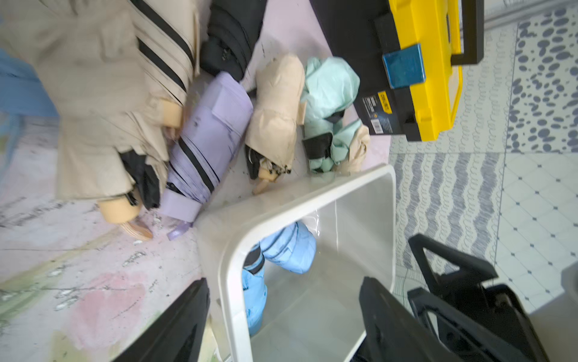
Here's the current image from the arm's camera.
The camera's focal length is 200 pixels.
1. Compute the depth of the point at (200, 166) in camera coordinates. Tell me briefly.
Roughly 0.223 meters.
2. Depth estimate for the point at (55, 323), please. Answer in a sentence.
The point at (55, 323) sits about 0.184 meters away.
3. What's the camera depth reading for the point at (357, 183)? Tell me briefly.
About 0.238 meters.
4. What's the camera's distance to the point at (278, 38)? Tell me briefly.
0.328 meters, roughly.
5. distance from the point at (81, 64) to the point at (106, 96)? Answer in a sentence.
That's roughly 0.019 meters.
